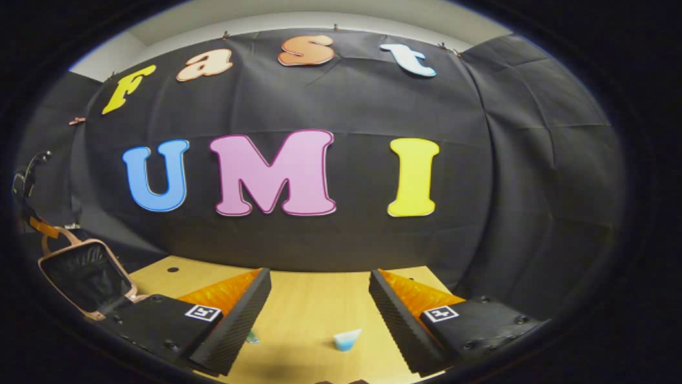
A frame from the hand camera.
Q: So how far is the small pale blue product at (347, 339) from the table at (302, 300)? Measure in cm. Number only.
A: 29.7
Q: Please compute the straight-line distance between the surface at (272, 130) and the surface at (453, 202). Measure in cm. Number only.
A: 66.6
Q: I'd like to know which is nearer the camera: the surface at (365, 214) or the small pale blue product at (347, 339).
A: small pale blue product at (347, 339)
